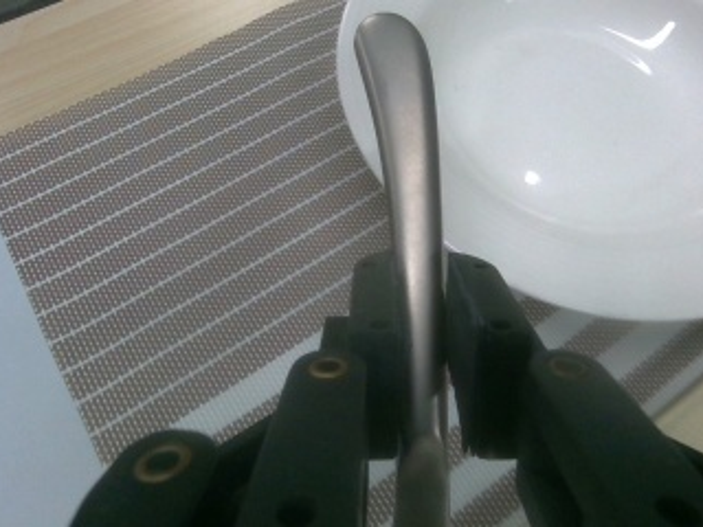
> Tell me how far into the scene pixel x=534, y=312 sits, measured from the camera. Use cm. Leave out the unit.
18
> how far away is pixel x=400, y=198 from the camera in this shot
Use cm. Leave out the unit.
10
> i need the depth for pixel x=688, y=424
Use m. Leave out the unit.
0.16
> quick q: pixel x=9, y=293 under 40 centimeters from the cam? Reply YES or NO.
YES.
